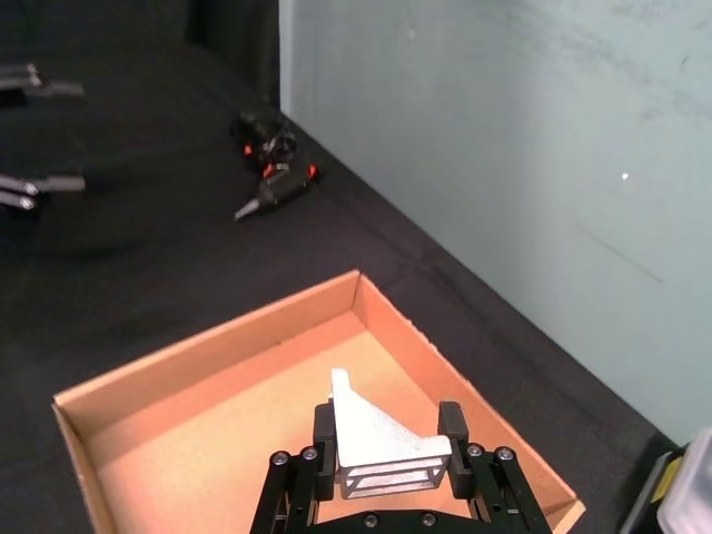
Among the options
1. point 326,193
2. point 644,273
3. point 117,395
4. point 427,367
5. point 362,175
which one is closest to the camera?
point 117,395

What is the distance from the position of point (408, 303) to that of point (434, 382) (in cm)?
8.6

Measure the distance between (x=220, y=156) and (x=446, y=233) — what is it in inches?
17.58

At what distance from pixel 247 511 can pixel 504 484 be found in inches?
6.37

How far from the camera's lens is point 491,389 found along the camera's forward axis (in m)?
0.320

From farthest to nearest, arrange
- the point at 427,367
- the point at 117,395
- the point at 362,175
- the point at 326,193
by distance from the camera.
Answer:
the point at 362,175 → the point at 326,193 → the point at 427,367 → the point at 117,395

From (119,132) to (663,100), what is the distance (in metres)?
0.588

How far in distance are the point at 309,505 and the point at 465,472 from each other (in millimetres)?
49

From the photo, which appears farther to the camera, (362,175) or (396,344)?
(362,175)

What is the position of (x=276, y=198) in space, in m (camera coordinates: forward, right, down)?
(0.416, -0.075, -0.066)

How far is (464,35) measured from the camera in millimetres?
627

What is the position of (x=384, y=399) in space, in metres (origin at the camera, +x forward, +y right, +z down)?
(0.298, 0.020, 0.090)

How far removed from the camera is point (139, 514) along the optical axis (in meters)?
0.225

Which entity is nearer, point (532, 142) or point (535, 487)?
point (535, 487)

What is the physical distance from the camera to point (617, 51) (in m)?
0.486

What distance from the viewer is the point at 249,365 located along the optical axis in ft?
0.981

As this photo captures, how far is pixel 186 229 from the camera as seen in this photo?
1.257 feet

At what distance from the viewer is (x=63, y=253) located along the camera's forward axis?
34.0 cm

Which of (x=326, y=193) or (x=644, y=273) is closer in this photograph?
(x=326, y=193)

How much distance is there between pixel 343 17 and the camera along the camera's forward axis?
808 mm

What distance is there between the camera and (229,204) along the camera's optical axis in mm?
418

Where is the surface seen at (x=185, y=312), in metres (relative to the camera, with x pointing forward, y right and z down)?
(0.322, -0.125, 0.033)

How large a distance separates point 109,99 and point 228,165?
0.622 ft
